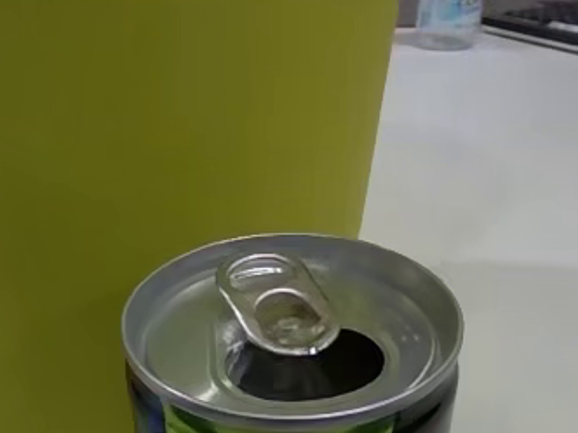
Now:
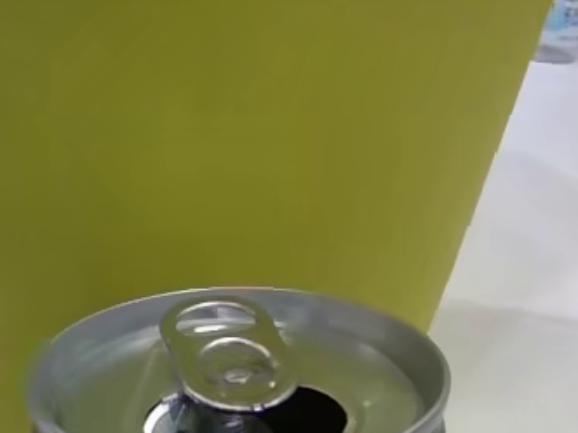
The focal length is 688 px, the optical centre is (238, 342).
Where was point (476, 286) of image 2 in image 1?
[400, 247]
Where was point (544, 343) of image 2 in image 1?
[468, 288]
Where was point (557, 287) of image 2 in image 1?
[476, 239]
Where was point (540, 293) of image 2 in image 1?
[460, 246]
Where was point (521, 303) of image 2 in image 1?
[444, 257]
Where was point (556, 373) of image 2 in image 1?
[482, 311]
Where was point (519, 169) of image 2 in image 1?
[431, 143]
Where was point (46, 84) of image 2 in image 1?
out of view
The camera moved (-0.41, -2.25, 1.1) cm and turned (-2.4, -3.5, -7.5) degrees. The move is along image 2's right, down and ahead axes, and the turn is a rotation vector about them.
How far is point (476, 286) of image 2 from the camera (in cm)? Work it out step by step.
In image 1: (400, 247)
Lens distortion: small
Without the rotation = (400, 247) rotated by (2.4, 3.5, 7.5) degrees = (459, 241)
Disparity in y = 241 − 286 = -45 px
Pixels from centre = 241 − 342 = -101 px
Depth = (focal length × move down − pixels from centre × move ahead) ÷ disparity = (688 × (-2.25) − (-101) × 1.1) ÷ (-45) = (-1548 − (-111.1)) ÷ (-45) = -1436.9 ÷ (-45) = 31.9 cm
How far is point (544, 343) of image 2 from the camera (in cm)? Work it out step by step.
In image 1: (468, 288)
Lens distortion: small
Without the rotation = (468, 288) rotated by (2.4, 3.5, 7.5) degrees = (524, 292)
Disparity in y = 292 − 343 = -51 px
Pixels from centre = 292 − 342 = -50 px
Depth = (focal length × move down − pixels from centre × move ahead) ÷ disparity = (688 × (-2.25) − (-50) × 1.1) ÷ (-51) = (-1548 − (-55)) ÷ (-51) = -1493 ÷ (-51) = 29.3 cm
